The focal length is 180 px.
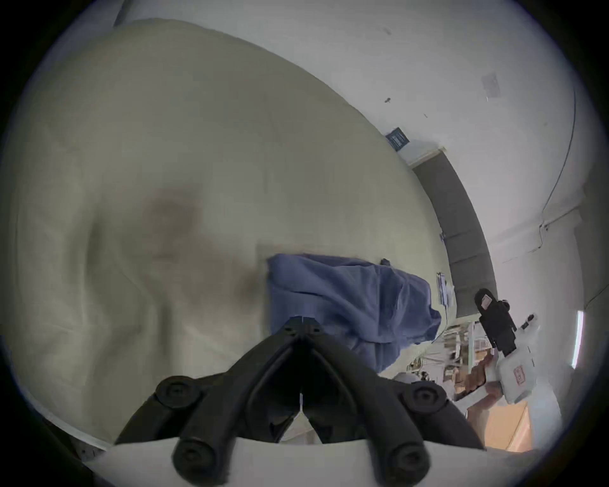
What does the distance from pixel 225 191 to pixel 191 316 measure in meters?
0.126

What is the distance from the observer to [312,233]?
0.232 metres

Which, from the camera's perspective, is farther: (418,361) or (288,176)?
(418,361)

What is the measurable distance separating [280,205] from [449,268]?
1096 mm

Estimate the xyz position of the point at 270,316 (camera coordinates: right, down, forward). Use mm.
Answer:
(-34, 70, 163)

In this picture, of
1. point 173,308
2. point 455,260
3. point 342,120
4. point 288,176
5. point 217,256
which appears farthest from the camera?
point 455,260

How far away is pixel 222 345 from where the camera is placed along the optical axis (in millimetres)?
127

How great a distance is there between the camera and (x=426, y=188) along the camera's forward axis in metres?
1.058

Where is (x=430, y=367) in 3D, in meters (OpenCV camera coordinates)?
(1.465, 1.441, 1.430)

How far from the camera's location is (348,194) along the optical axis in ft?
1.067

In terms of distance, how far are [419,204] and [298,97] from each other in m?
0.768

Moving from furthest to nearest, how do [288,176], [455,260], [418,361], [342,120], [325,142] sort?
[418,361] > [455,260] > [342,120] > [325,142] > [288,176]

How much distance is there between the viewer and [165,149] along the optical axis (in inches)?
5.41

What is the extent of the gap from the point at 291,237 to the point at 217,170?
115mm

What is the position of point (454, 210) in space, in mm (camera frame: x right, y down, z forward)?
(948, -216, 877)

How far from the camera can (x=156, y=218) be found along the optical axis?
12.1cm

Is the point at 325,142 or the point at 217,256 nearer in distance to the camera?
the point at 217,256

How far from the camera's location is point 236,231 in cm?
16.8

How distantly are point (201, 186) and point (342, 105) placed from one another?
777 mm

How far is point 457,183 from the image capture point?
87.7cm

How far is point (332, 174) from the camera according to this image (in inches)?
12.46

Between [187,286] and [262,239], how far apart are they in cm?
8.7

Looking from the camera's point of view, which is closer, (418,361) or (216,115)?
(216,115)
